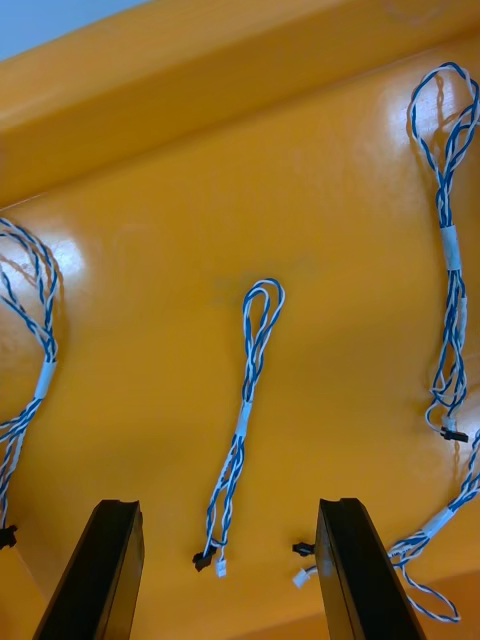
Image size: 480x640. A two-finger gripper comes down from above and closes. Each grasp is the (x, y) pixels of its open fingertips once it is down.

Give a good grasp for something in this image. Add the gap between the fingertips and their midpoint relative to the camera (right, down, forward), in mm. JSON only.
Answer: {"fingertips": [[206, 489], [251, 495]], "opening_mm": 23, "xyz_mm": [-1, 89, 203]}

